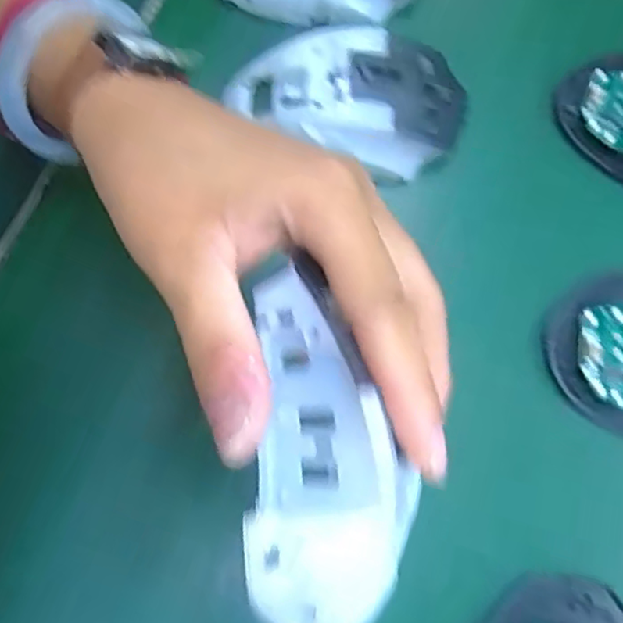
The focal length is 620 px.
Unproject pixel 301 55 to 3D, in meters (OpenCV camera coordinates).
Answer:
(-0.005, -0.124, 0.288)

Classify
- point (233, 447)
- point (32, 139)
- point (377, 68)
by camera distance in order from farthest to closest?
1. point (377, 68)
2. point (32, 139)
3. point (233, 447)

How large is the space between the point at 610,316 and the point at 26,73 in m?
0.269

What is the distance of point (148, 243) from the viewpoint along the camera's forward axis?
0.587ft

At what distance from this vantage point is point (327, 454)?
0.173 meters

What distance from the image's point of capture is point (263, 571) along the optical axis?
6.48 inches

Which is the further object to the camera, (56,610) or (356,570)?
(56,610)

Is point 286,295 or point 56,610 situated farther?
point 56,610

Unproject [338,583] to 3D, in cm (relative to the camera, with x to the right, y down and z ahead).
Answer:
(0.6, 7.0, 17.5)

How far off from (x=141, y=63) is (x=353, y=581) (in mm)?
166

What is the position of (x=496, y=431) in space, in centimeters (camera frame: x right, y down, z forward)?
(8.3, 5.2, 29.8)

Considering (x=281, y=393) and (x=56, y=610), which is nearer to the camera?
(x=281, y=393)

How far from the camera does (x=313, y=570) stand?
17.1 cm

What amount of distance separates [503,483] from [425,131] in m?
0.163

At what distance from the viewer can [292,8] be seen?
314 mm

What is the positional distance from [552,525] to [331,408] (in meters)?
0.164

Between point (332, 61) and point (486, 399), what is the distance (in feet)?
0.568

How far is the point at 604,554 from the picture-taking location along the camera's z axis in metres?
0.286

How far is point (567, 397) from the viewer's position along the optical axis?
295mm

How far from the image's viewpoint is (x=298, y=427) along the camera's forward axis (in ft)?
0.569

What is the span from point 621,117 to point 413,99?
11.7cm

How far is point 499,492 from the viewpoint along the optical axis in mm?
292

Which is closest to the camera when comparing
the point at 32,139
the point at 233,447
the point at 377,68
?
the point at 233,447
